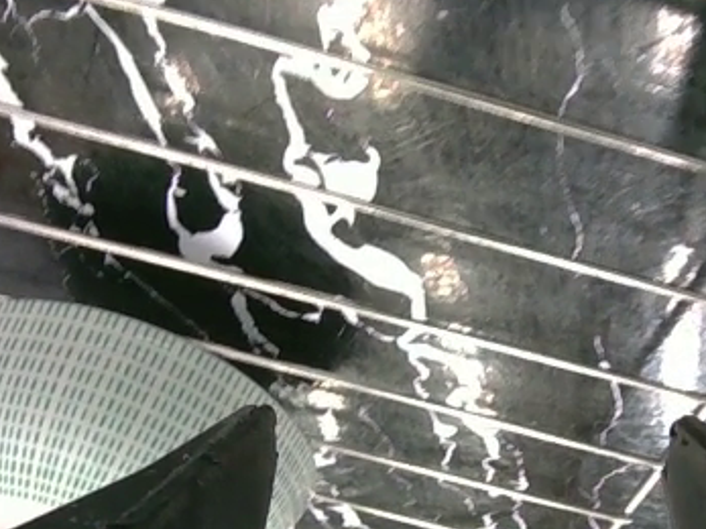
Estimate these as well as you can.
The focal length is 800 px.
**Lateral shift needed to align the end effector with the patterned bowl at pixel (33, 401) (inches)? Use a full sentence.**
The side-to-side move that centers the gripper on the patterned bowl at pixel (33, 401) is 4.0 in to the left.

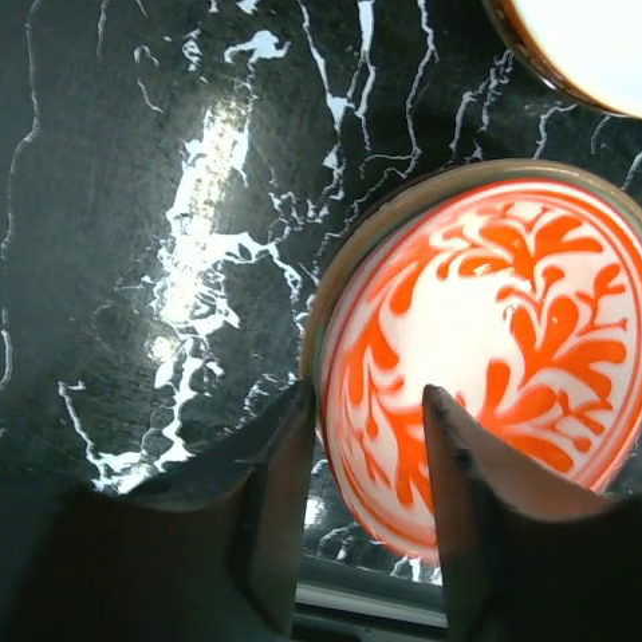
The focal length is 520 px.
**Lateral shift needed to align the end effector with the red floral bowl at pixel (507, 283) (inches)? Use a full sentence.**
The side-to-side move that centers the gripper on the red floral bowl at pixel (507, 283) is 1.6 in to the right.

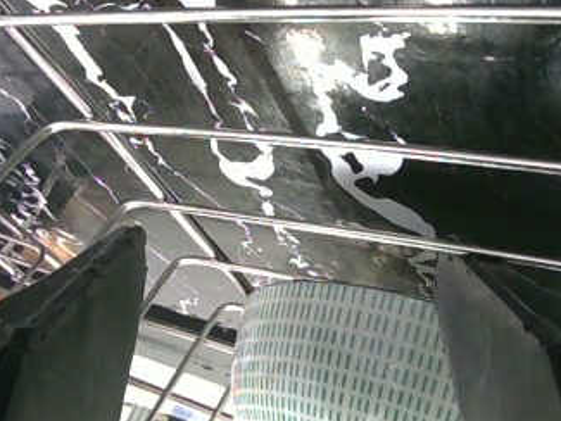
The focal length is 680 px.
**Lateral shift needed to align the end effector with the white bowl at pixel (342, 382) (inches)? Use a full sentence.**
The side-to-side move that centers the gripper on the white bowl at pixel (342, 382) is 0.5 in to the right.

